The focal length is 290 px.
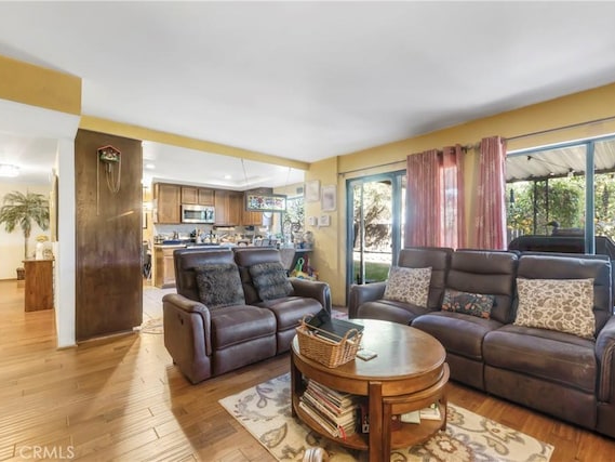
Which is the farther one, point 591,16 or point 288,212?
point 288,212

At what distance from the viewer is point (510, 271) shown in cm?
262

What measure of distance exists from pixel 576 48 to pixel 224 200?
24.2 ft

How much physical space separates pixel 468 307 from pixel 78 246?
13.7 ft

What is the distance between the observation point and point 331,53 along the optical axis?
7.19ft

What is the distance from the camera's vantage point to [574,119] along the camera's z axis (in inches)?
106

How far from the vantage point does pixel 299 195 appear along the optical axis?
7155mm

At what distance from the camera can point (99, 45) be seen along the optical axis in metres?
2.18

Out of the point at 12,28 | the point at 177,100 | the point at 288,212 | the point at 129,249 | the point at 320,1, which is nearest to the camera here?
the point at 320,1

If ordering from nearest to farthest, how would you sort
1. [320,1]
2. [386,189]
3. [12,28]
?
[320,1], [12,28], [386,189]

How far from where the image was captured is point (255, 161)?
513cm

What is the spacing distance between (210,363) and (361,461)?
1440mm

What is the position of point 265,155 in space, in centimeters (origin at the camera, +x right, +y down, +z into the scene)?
(-72, -131, 509)

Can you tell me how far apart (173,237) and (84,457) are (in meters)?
6.21

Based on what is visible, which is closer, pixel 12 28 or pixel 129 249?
pixel 12 28

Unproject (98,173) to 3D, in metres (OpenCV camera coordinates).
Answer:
(-2.44, -0.67, 3.54)

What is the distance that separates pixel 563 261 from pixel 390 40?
2274 millimetres

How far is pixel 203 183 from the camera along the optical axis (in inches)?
292

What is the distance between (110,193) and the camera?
142 inches

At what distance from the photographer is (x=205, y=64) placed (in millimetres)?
2375

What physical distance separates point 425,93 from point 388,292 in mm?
2079

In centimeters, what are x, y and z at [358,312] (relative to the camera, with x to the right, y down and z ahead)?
(55, 87, 309)
